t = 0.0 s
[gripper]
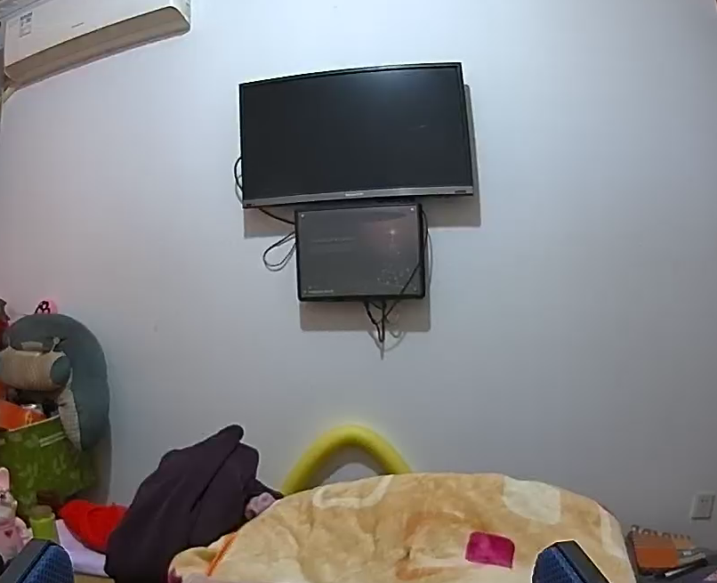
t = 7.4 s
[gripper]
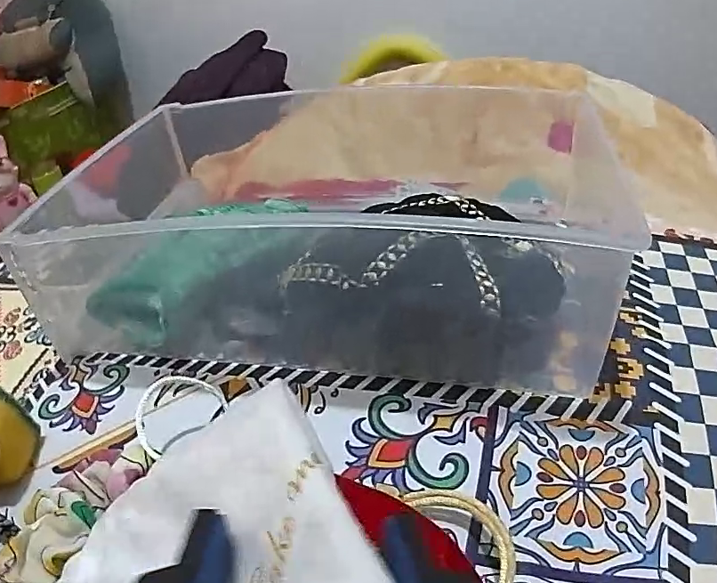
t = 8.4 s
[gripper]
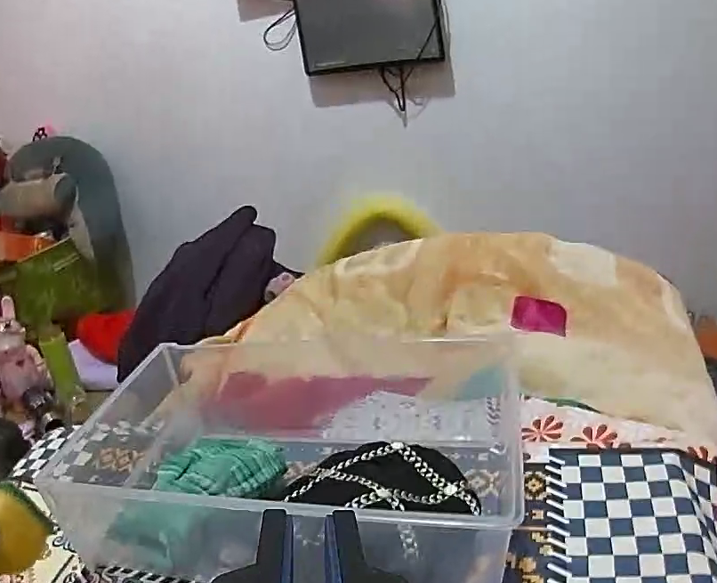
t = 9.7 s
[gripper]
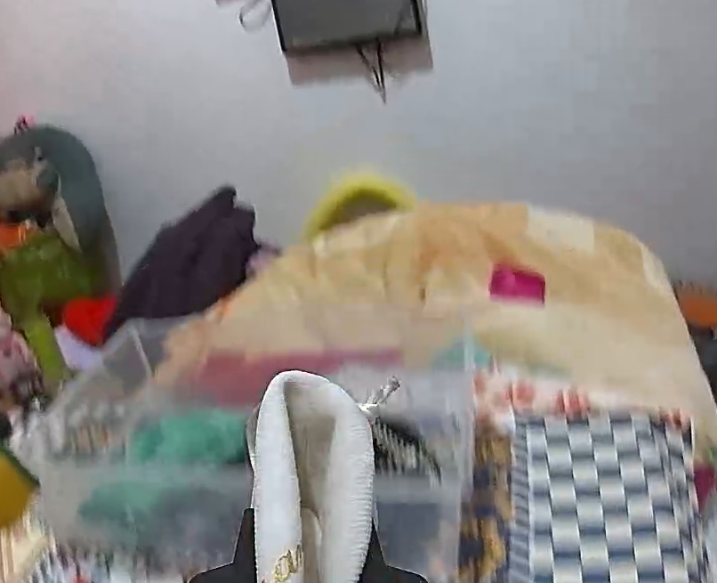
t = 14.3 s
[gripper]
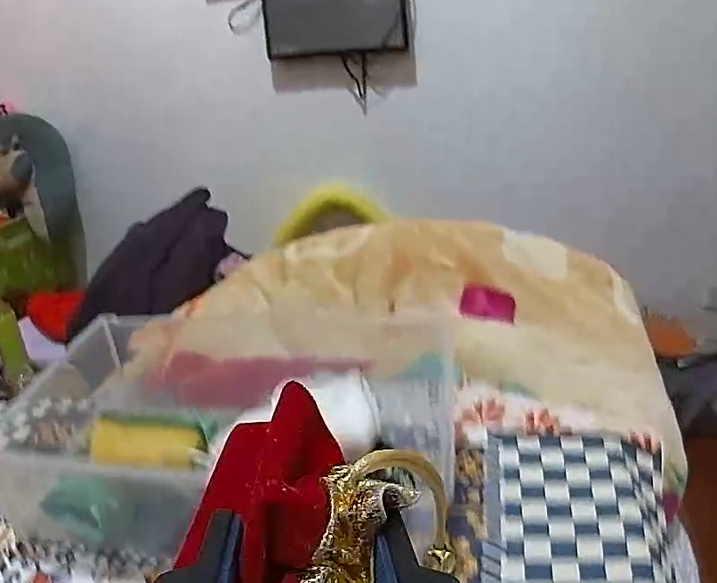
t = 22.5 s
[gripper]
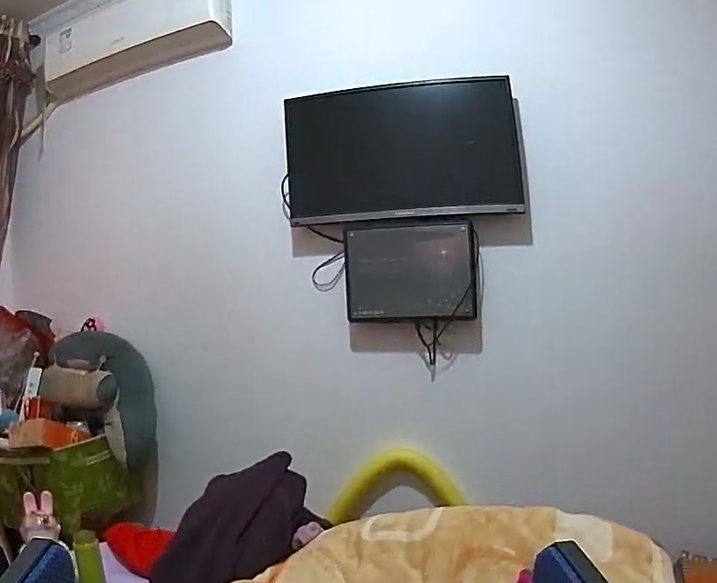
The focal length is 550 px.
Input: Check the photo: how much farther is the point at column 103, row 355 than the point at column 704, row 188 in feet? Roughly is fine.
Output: Approx. 1 foot
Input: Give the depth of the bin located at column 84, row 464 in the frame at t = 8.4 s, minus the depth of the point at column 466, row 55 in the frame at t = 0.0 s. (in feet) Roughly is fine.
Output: -5 feet
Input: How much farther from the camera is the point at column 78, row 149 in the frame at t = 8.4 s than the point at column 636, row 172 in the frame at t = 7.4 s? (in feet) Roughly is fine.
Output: 3 feet
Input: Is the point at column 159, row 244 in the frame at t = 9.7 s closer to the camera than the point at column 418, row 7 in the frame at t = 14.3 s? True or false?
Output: True
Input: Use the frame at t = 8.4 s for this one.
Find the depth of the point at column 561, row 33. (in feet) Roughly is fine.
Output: Approx. 5 feet
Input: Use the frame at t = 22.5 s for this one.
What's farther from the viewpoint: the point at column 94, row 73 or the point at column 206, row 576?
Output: The point at column 94, row 73
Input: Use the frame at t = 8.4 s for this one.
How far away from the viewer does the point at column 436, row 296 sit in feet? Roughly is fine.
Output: Approx. 3 feet
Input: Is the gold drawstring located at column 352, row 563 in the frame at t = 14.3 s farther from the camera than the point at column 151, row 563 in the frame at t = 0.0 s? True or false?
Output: False
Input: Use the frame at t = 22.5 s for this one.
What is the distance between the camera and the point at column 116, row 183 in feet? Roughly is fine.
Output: Approx. 7 feet
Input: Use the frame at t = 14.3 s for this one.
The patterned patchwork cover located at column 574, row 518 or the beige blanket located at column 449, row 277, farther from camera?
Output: The beige blanket
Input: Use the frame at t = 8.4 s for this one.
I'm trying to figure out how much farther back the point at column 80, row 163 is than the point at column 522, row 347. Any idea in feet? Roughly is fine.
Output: Approx. 3 feet
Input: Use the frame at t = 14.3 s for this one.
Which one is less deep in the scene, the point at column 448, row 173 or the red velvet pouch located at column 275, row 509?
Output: The red velvet pouch located at column 275, row 509
